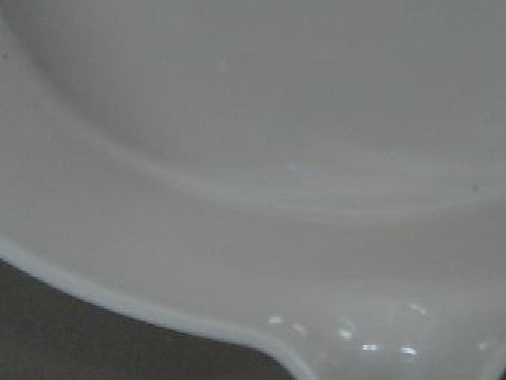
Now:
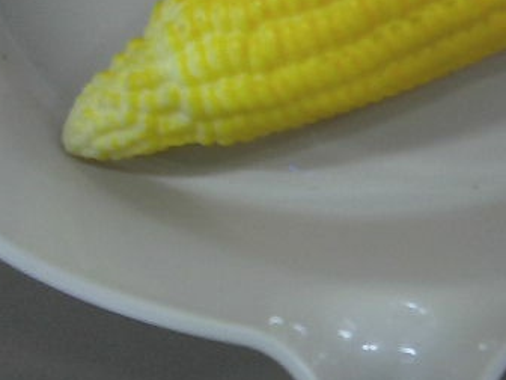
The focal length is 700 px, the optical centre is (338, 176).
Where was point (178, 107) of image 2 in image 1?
moved
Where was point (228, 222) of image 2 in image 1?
[226, 223]
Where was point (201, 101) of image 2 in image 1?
moved
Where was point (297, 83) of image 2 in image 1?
moved
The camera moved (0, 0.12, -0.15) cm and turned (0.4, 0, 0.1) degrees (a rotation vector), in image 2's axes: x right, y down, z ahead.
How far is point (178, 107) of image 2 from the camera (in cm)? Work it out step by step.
In image 1: it moved, so can't triangulate
Estimated depth: about 15.1 cm
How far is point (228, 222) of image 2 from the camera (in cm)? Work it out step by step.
In image 1: (226, 223)
Lens distortion: small
Corrected for the turn = (226, 223) rotated by (-0.4, 0, -0.1) degrees = (226, 228)
Shift in y = 228 - 222 = 6 px, too small to triangulate
Estimated depth: about 17.0 cm
